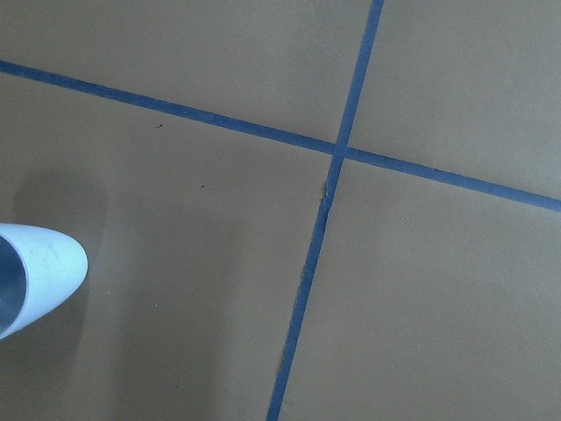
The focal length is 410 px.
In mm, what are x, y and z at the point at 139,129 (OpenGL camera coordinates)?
(-125, 70, -357)

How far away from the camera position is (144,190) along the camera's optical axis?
1.172 ft

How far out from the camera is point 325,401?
1.176ft

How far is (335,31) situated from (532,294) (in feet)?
0.962

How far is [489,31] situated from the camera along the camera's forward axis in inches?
14.26

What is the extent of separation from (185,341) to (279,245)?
0.388 feet

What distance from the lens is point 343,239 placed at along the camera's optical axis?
35.9 cm

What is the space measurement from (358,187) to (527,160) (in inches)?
6.02

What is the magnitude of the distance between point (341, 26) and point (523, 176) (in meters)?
0.211

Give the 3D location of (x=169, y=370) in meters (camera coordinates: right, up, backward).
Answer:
(-0.098, -0.142, -0.357)

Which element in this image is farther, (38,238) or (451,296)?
(451,296)

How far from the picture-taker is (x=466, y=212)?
1.184 feet

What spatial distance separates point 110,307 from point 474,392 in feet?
1.086

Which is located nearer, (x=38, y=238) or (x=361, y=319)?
(x=38, y=238)

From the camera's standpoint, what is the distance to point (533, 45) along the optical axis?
1.190 feet

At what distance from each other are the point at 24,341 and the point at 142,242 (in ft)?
0.445

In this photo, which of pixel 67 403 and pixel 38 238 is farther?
pixel 67 403

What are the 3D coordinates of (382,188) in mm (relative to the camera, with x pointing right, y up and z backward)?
(90, 19, -360)

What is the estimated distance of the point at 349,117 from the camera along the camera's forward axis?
1.181 feet

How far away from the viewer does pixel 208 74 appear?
1.177 feet

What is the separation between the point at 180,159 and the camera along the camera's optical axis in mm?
358
